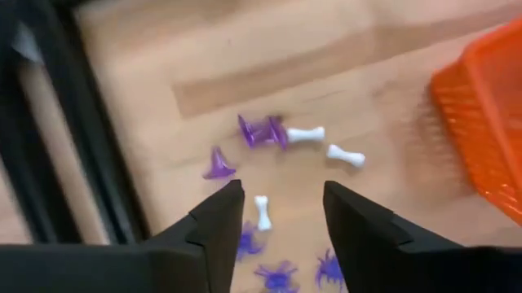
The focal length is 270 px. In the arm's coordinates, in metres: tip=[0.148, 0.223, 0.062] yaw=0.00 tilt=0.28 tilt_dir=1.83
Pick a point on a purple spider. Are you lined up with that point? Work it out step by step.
Purple spider: at (278, 277)
Where the gripper would land: (285, 167)
Offset right in the picture ≈ -0.005 m
Offset up in the picture ≈ -0.082 m
Picture right, in the arm's axes = (cos(yaw), sin(yaw)) = (cos(0.00), sin(0.00)) = (1.000, 0.000)
Picture up, in the arm's axes = (-sin(yaw), cos(yaw)) = (0.000, 1.000)
Move = offset right * picture right + offset up * picture up = -0.005 * (1.000, 0.000) + (-0.082) * (0.000, 1.000) = (-0.005, -0.082) m
New position = tip + move = (0.148, 0.223) + (-0.005, -0.082) = (0.143, 0.141) m
Length of the move = sqrt((-0.005)^2 + (-0.082)^2) = 0.082 m
Lined up (within 0.02 m)? 0.082 >= 0.02, so no
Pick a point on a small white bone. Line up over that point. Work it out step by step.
Small white bone: at (298, 134)
Where the gripper would land: (285, 167)
Offset right in the picture ≈ 0.008 m
Offset up in the picture ≈ 0.023 m
Picture right, in the arm's axes = (cos(yaw), sin(yaw)) = (cos(0.00), sin(0.00)) = (1.000, 0.000)
Picture up, in the arm's axes = (-sin(yaw), cos(yaw)) = (0.000, 1.000)
Move = offset right * picture right + offset up * picture up = 0.008 * (1.000, 0.000) + 0.023 * (0.000, 1.000) = (0.008, 0.023) m
New position = tip + move = (0.148, 0.223) + (0.008, 0.023) = (0.156, 0.246) m
Length of the move = sqrt(0.008^2 + 0.023^2) = 0.024 m
Lined up already (within 0.02 m)? 0.024 >= 0.02, so no
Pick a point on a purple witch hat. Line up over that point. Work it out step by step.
Purple witch hat: at (220, 171)
Where the gripper would land: (285, 167)
Offset right in the picture ≈ -0.045 m
Offset up in the picture ≈ -0.003 m
Picture right, in the arm's axes = (cos(yaw), sin(yaw)) = (cos(0.00), sin(0.00)) = (1.000, 0.000)
Picture up, in the arm's axes = (-sin(yaw), cos(yaw)) = (0.000, 1.000)
Move = offset right * picture right + offset up * picture up = -0.045 * (1.000, 0.000) + (-0.003) * (0.000, 1.000) = (-0.045, -0.003) m
New position = tip + move = (0.148, 0.223) + (-0.045, -0.003) = (0.103, 0.220) m
Length of the move = sqrt((-0.045)^2 + (-0.003)^2) = 0.045 m
Lined up already (within 0.02 m)? 0.045 >= 0.02, so no
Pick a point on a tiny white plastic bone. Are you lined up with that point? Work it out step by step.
Tiny white plastic bone: at (259, 199)
Where the gripper would land: (285, 167)
Offset right in the picture ≈ -0.018 m
Offset up in the picture ≈ -0.023 m
Picture right, in the arm's axes = (cos(yaw), sin(yaw)) = (cos(0.00), sin(0.00)) = (1.000, 0.000)
Picture up, in the arm's axes = (-sin(yaw), cos(yaw)) = (0.000, 1.000)
Move = offset right * picture right + offset up * picture up = -0.018 * (1.000, 0.000) + (-0.023) * (0.000, 1.000) = (-0.018, -0.023) m
New position = tip + move = (0.148, 0.223) + (-0.018, -0.023) = (0.130, 0.200) m
Length of the move = sqrt((-0.018)^2 + (-0.023)^2) = 0.029 m
Lined up (within 0.02 m)? 0.029 >= 0.02, so no
